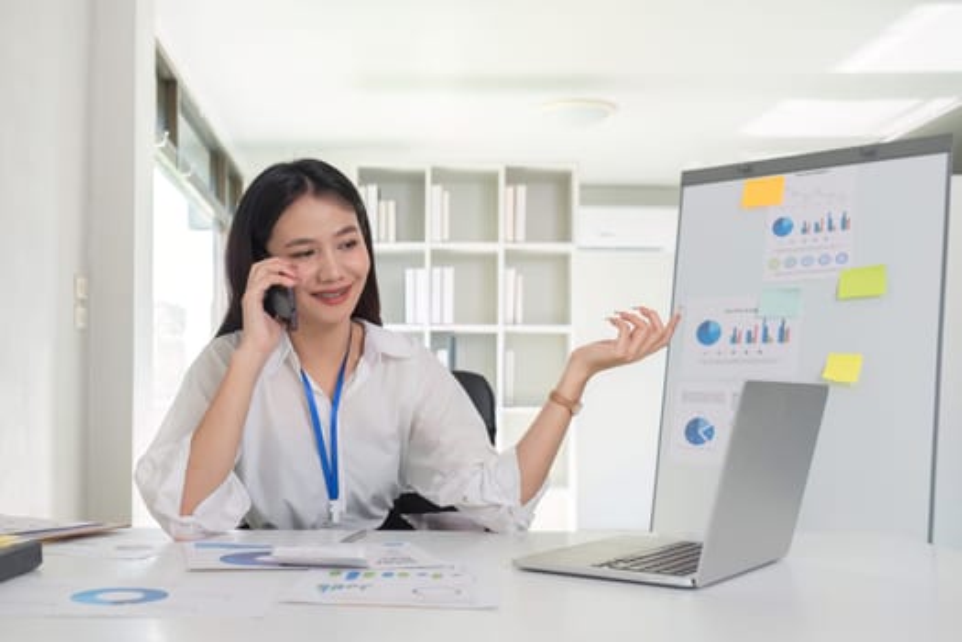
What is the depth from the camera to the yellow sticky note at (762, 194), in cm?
203.1
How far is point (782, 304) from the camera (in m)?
1.983
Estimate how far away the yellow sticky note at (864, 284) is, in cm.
189.5
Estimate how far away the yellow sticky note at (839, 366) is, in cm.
191.5
